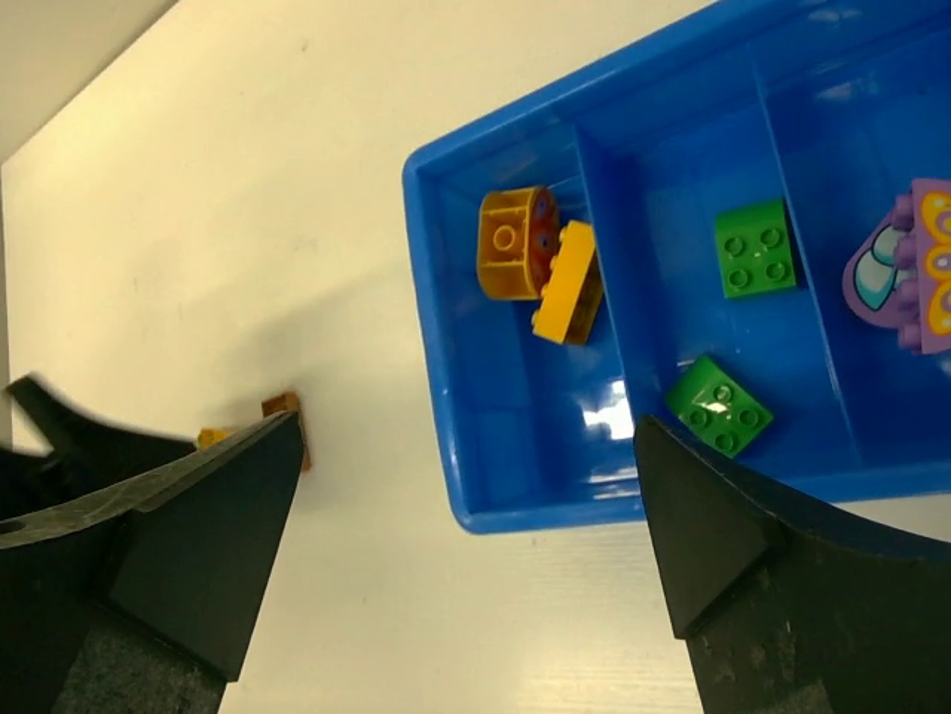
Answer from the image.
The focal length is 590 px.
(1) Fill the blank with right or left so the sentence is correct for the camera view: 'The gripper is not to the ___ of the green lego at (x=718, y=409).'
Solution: right
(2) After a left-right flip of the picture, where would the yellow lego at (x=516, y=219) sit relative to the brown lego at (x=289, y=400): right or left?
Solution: left
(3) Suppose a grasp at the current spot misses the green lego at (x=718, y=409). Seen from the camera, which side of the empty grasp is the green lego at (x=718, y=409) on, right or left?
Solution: right
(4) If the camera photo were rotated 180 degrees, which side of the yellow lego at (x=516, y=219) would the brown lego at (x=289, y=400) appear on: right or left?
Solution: right
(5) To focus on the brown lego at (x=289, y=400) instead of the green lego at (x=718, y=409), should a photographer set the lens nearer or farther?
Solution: farther
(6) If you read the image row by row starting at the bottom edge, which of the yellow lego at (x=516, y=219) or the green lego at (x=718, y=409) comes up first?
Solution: the green lego
